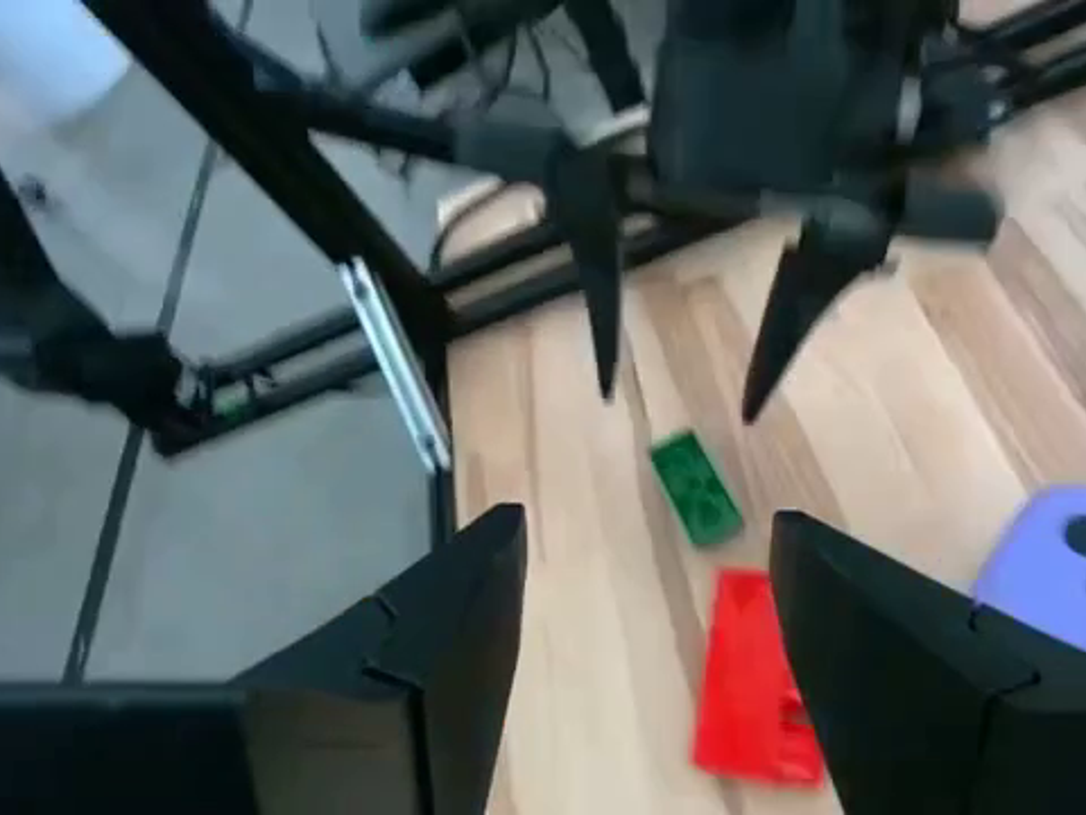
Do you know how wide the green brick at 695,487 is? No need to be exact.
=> Approximately 3 cm
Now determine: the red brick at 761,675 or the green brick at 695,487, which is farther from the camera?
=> The green brick
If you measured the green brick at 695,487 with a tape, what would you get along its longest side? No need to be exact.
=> Approximately 7 cm
